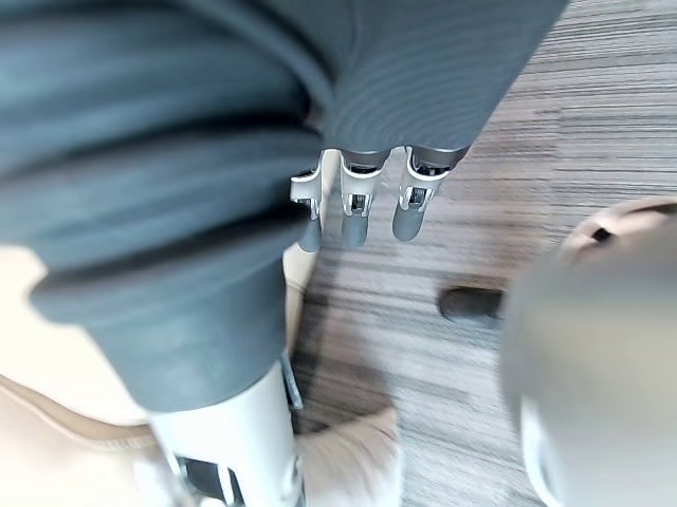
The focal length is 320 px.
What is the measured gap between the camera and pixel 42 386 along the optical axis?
336 mm

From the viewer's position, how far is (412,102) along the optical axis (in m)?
0.070

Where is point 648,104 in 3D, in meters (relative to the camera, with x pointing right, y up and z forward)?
(0.495, 0.255, 0.481)

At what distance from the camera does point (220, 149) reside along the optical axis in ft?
0.148

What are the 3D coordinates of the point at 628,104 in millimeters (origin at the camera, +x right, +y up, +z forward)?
(471, 259, 492)

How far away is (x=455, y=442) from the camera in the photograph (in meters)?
0.530

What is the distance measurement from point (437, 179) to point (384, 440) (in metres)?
0.539

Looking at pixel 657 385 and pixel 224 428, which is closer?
pixel 224 428

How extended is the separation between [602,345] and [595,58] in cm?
64.8

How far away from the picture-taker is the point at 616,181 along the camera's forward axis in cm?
48.7

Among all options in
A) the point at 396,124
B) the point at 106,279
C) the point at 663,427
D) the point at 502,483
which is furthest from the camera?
the point at 502,483

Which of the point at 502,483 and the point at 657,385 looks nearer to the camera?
the point at 657,385

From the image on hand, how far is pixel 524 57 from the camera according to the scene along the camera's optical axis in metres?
0.067

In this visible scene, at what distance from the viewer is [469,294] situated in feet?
1.778

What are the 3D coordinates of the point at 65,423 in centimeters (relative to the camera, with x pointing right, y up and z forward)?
(-26.8, -15.7, 32.2)

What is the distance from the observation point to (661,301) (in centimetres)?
11.5

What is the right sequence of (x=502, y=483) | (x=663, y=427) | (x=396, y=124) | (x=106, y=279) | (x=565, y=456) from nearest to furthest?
1. (x=106, y=279)
2. (x=396, y=124)
3. (x=663, y=427)
4. (x=565, y=456)
5. (x=502, y=483)

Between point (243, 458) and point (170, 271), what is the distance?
0.138 ft

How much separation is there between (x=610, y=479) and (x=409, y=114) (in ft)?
0.476

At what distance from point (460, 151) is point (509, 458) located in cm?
56.5

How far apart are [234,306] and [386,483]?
1.893 feet

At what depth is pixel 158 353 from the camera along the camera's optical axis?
0.055 m

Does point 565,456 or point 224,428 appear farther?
point 565,456
